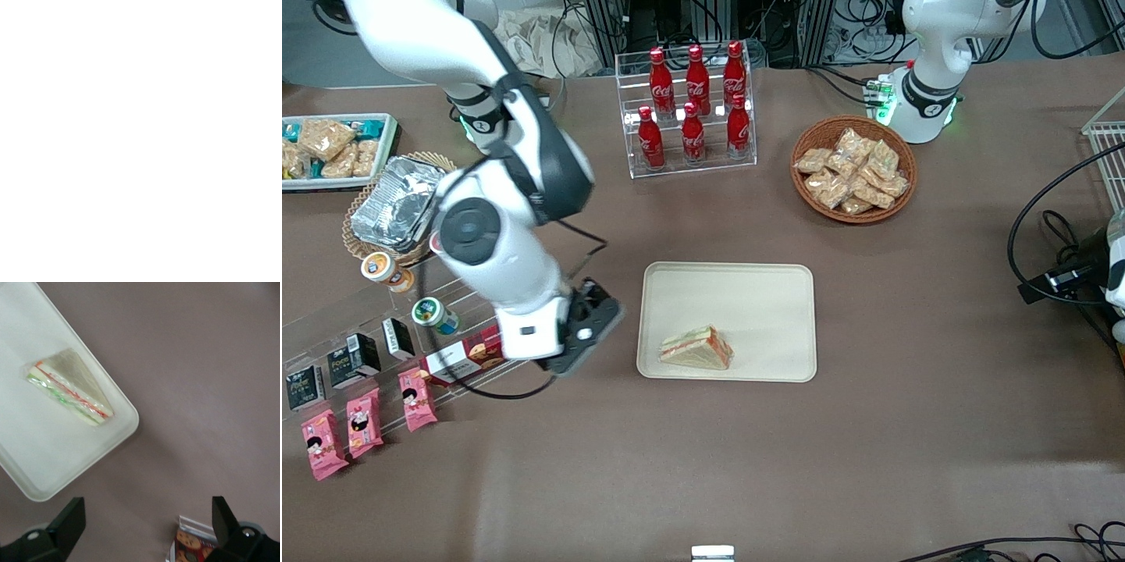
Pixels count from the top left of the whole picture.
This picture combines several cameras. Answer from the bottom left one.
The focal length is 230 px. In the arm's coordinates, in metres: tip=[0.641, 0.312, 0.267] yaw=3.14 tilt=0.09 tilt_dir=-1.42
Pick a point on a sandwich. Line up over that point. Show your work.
Sandwich: at (69, 387)
Going straight down, the gripper lands at: (162, 445)
Gap right in the image ≈ -0.136 m
Gap up in the image ≈ 0.102 m
Image right, in the arm's axes = (cos(yaw), sin(yaw)) = (cos(3.14), sin(3.14)) = (-1.000, 0.002)
Image up, in the arm's axes = (-sin(yaw), cos(yaw)) = (-0.002, -1.000)
Move = gap right × image right + gap up × image up = -0.136 × (-1.000, 0.002) + 0.102 × (-0.002, -1.000) = (0.136, -0.102) m
Target = tip + move = (0.641, 0.312) + (0.136, -0.102) = (0.777, 0.210) m
Length of the move = √(0.136² + (-0.102)²) = 0.170 m
Lined up to begin with (within 0.02 m)? 0.170 ≥ 0.02, so no
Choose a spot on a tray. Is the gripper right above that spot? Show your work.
Tray: at (10, 439)
Going straight down, the gripper lands at: (162, 445)
Gap right in the image ≈ -0.291 m
Gap up in the image ≈ 0.016 m
Image right, in the arm's axes = (cos(yaw), sin(yaw)) = (cos(3.14), sin(3.14)) = (-1.000, 0.002)
Image up, in the arm's axes = (-sin(yaw), cos(yaw)) = (-0.002, -1.000)
Move = gap right × image right + gap up × image up = -0.291 × (-1.000, 0.002) + 0.016 × (-0.002, -1.000) = (0.291, -0.017) m
Target = tip + move = (0.641, 0.312) + (0.291, -0.017) = (0.932, 0.295) m
Length of the move = √(0.291² + (-0.017)²) = 0.291 m
Lined up (within 0.02 m)? 0.291 ≥ 0.02, so no
